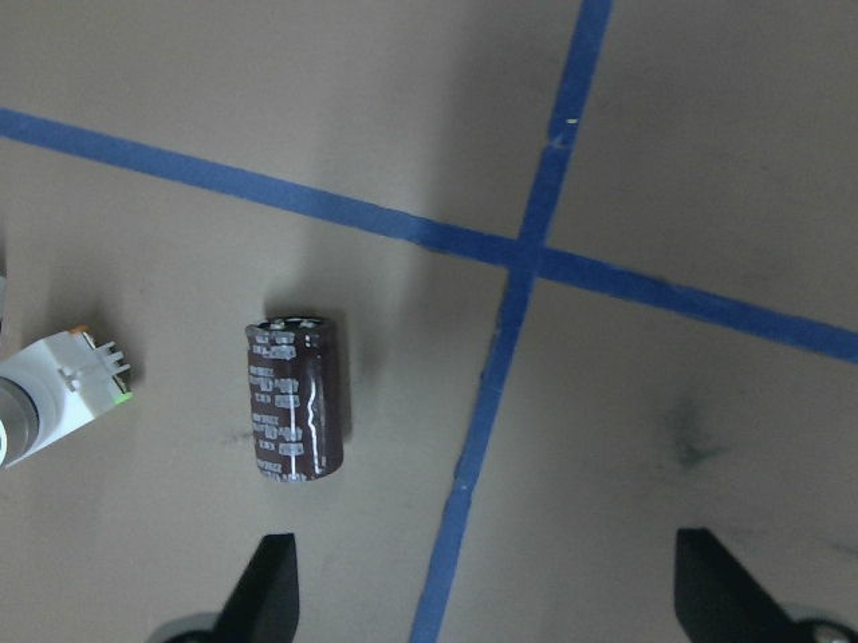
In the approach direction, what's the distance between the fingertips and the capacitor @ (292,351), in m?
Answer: Roughly 0.046 meters ahead of the tips.
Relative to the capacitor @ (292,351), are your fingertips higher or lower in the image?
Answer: The fingertips are lower in the image.
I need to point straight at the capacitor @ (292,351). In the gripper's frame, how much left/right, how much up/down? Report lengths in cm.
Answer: It's 5.8 centimeters to the left and 4.4 centimeters up in the gripper's frame.
